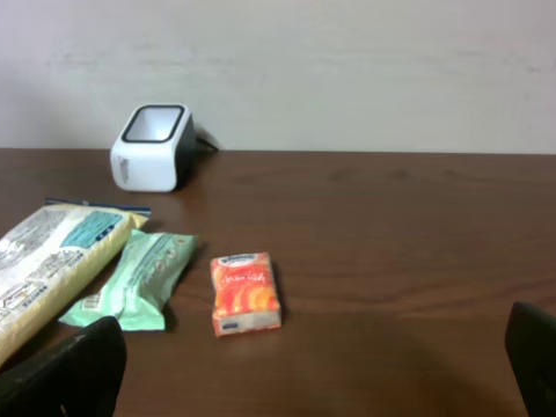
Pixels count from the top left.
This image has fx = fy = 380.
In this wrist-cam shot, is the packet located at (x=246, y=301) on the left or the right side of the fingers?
Left
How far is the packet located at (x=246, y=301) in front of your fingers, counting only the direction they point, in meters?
About 0.162 m
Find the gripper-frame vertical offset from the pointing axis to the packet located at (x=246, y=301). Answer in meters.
Down: 0.116 m
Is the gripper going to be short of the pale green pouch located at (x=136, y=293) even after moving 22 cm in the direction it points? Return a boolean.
False
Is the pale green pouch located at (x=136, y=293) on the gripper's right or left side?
Left
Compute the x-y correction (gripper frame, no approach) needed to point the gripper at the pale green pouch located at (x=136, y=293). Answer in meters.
Left: 0.133 m / down: 0.112 m
